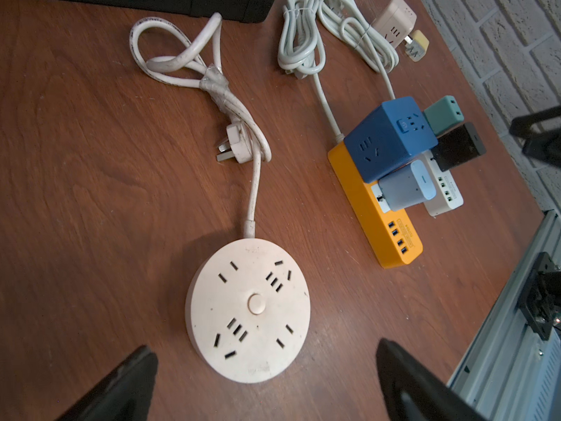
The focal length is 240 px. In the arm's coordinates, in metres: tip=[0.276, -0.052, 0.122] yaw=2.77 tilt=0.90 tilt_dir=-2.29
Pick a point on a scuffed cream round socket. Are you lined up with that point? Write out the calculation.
Scuffed cream round socket: pixel (247, 309)
Going straight down, the gripper lands at: (224, 332)
Error right in the picture ≈ 0.017 m
Error up in the picture ≈ 0.014 m
Picture right, in the arm's axes = (cos(yaw), sin(yaw)) = (cos(2.77), sin(2.77)) = (-0.932, 0.363)
Picture up, in the arm's axes = (-sin(yaw), cos(yaw)) = (-0.363, -0.932)
Move = error right × picture right + error up × picture up = 0.017 × (-0.932, 0.363) + 0.014 × (-0.363, -0.932) = (-0.021, -0.007) m
New position = tip + move = (0.276, -0.052) + (-0.021, -0.007) = (0.255, -0.059) m
Length of the move = √((-0.021)² + (-0.007)²) = 0.022 m
Lined up (within 0.02 m)? 0.022 ≥ 0.02, so no
